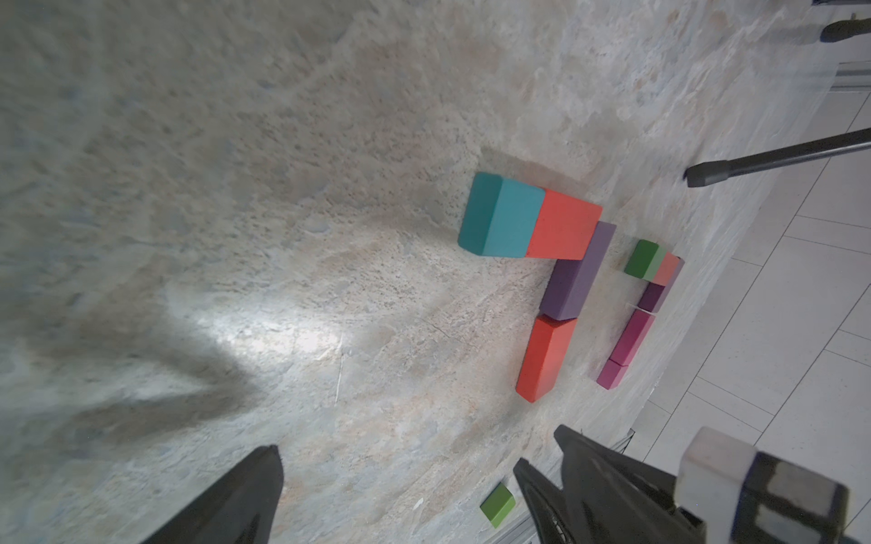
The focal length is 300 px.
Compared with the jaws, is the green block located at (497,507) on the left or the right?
right
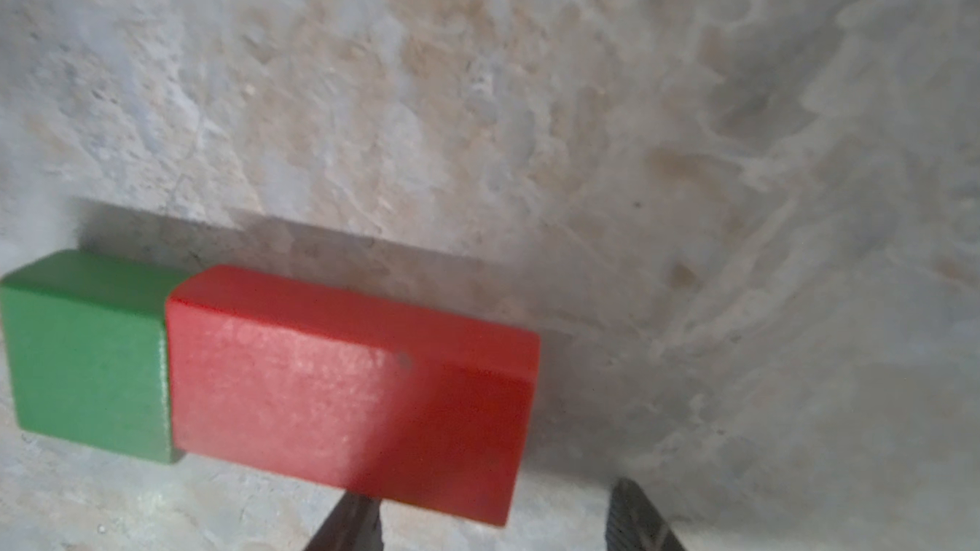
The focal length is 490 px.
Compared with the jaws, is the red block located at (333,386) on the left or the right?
left
